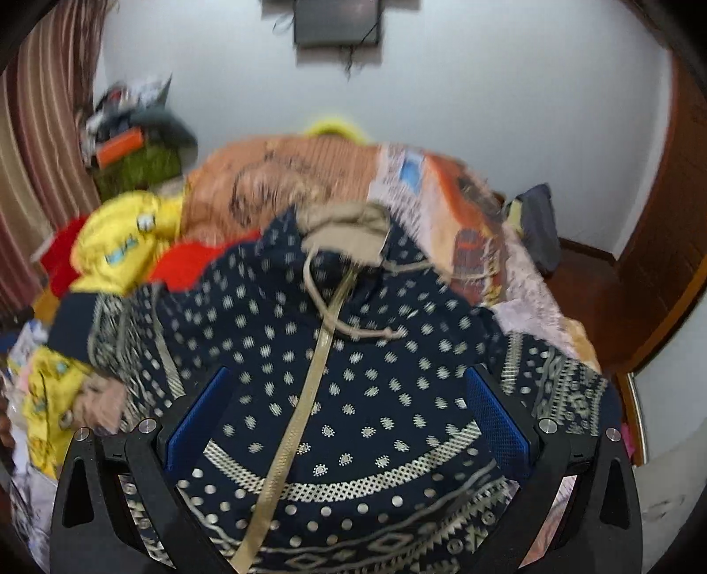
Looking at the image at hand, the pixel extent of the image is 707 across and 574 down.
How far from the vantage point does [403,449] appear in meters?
0.186

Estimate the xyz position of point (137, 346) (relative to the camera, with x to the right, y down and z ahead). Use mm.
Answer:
(-259, 67, 265)

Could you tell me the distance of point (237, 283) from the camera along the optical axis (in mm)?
283

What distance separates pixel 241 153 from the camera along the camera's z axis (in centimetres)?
55.3

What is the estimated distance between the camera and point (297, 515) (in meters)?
0.141

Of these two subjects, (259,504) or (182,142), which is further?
(182,142)

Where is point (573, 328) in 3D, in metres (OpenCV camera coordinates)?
(0.336, 0.053, 0.293)

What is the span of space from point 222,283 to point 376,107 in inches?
48.14

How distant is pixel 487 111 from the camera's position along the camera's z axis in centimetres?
96.9

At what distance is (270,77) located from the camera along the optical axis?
3.316ft

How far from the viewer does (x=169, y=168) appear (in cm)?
126.3

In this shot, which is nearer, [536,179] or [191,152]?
[536,179]

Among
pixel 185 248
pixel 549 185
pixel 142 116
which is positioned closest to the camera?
pixel 185 248

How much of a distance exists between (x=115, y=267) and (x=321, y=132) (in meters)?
1.196

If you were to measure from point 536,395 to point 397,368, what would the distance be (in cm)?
15.1

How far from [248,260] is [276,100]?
127.5cm

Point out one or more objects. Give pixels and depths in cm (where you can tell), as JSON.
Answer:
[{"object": "wooden door", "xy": [663, 221]}, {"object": "orange printed blanket", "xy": [442, 190], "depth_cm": 52.1}]

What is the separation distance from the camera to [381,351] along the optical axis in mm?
252
